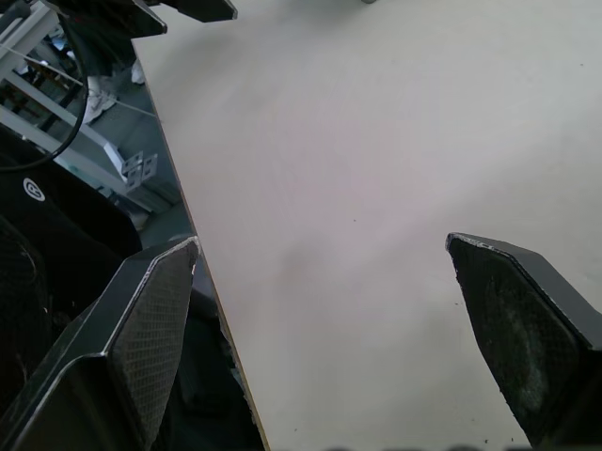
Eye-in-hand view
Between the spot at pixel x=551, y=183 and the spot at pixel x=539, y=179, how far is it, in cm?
Approximately 0.4 centimeters.
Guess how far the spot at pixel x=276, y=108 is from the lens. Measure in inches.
It's roughly 8.6 inches from the lens.
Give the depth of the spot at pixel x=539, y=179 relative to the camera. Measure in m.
Depth: 0.125 meters.
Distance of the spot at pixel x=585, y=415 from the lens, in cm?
Approximately 5.9 centimeters.
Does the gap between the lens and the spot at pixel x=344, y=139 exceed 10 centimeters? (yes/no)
Yes
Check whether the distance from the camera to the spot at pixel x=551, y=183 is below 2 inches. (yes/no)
No
